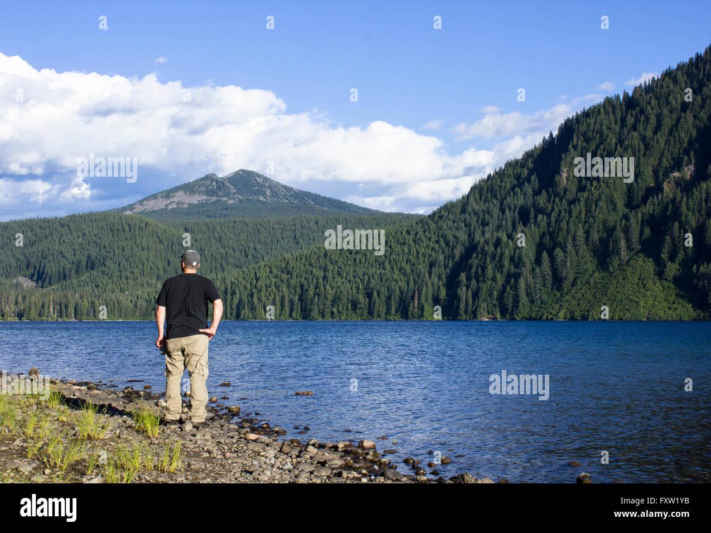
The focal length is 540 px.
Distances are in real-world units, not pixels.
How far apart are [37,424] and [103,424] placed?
1808 millimetres

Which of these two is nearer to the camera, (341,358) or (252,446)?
(252,446)

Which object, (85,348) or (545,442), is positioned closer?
(545,442)

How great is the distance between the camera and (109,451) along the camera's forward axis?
44.1 ft

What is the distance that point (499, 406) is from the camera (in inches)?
1178

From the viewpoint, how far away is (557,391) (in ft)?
114

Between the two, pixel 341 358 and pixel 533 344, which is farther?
pixel 533 344

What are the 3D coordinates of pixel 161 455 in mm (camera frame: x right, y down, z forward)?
(-4783, 4657, 13343)

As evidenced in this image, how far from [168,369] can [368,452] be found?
7884 millimetres

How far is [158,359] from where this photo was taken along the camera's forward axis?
5709 centimetres

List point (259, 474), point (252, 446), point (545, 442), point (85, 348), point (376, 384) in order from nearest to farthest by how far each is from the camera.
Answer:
1. point (259, 474)
2. point (252, 446)
3. point (545, 442)
4. point (376, 384)
5. point (85, 348)

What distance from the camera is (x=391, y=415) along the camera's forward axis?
27422 mm

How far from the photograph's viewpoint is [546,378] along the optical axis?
4046 cm

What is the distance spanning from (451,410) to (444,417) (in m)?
2.04

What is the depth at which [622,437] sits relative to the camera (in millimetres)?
22671

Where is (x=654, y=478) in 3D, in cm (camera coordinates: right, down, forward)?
(949, 674, 1722)

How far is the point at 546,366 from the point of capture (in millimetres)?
49242

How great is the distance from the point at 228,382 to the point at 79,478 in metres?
28.0

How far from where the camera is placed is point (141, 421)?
16.4 meters

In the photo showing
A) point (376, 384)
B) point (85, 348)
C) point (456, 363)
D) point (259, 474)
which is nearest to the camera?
point (259, 474)

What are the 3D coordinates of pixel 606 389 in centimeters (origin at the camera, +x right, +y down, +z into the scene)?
(1636, 803, 3533)

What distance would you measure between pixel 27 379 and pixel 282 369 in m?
20.2

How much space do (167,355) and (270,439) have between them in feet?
22.1
